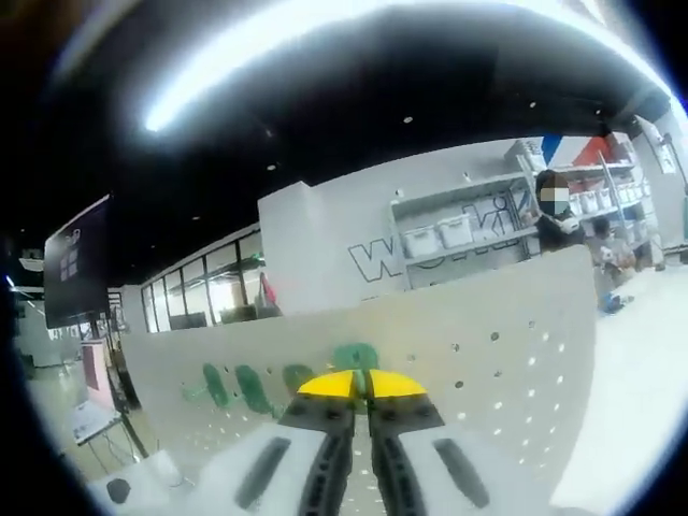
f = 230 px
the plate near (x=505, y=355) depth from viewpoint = 0.4 feet
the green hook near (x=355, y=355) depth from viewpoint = 0.4 feet
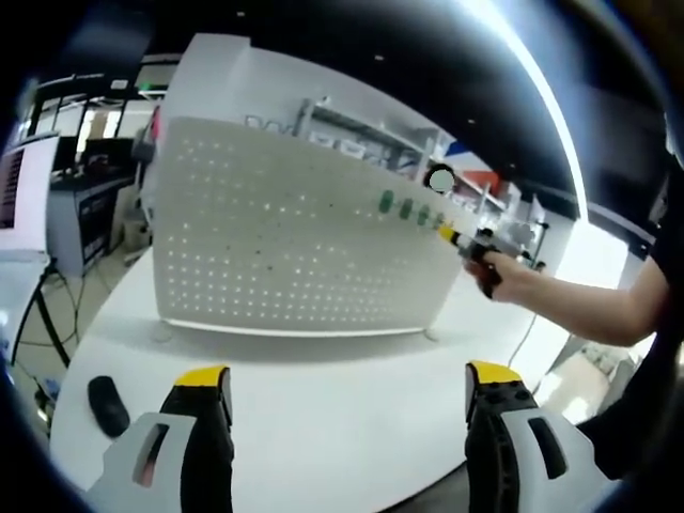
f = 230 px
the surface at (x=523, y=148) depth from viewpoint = 8.0 feet
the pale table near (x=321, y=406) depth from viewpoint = 1.0 feet
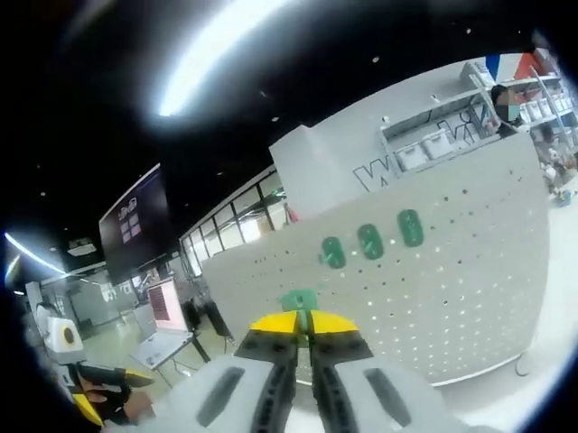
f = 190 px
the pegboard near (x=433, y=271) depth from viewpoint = 0.6 feet
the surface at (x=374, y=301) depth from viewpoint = 0.8 feet
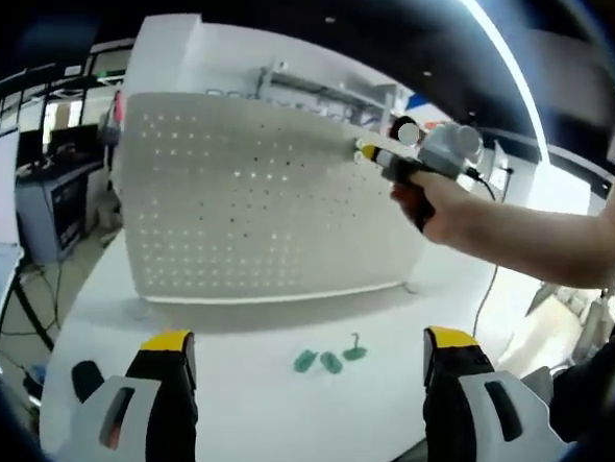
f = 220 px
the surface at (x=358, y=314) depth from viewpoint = 1.5 feet
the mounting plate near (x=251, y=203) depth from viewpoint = 1.1 feet
